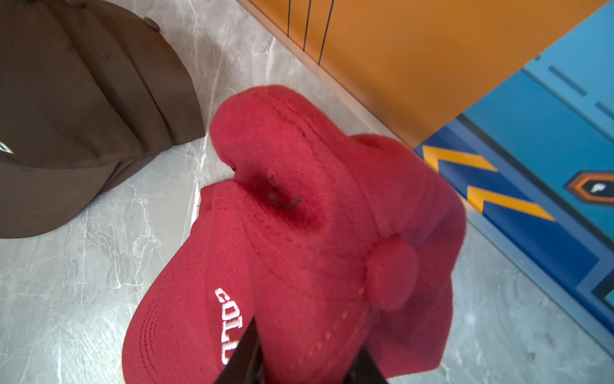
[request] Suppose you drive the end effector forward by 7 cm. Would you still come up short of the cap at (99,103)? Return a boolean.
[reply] true
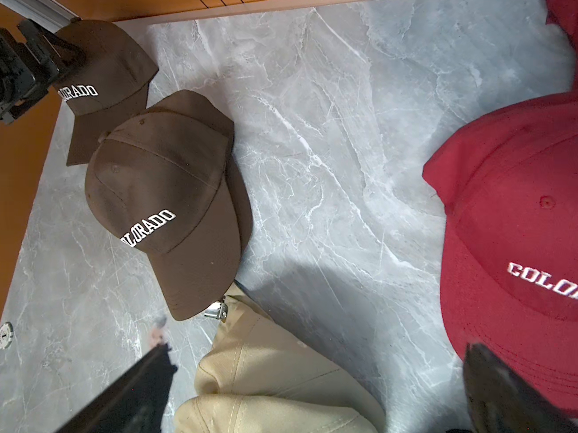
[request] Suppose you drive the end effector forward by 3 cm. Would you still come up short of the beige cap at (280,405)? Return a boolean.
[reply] true
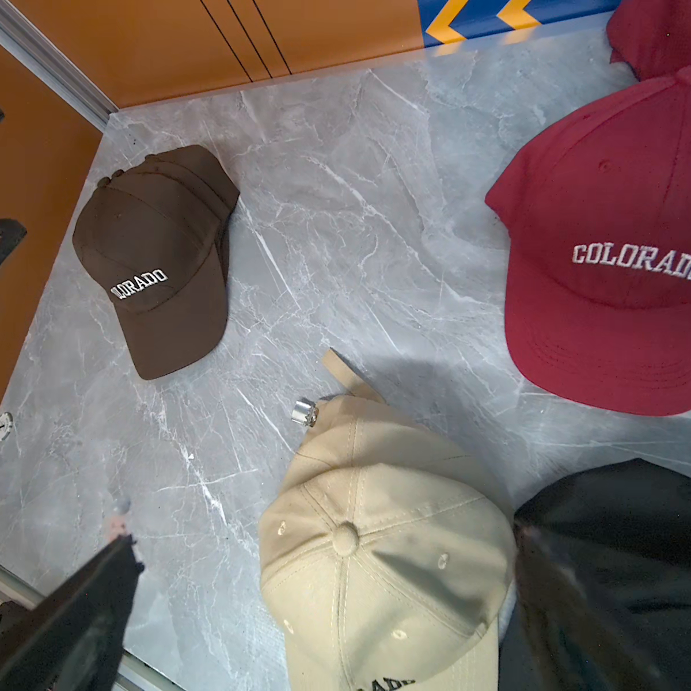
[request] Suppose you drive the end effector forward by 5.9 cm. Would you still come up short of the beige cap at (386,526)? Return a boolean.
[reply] true
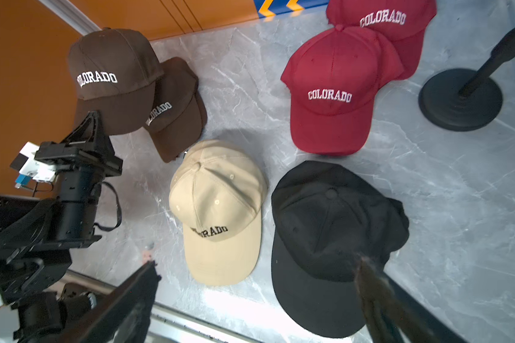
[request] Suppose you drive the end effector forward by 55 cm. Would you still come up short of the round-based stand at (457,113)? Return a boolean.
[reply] false
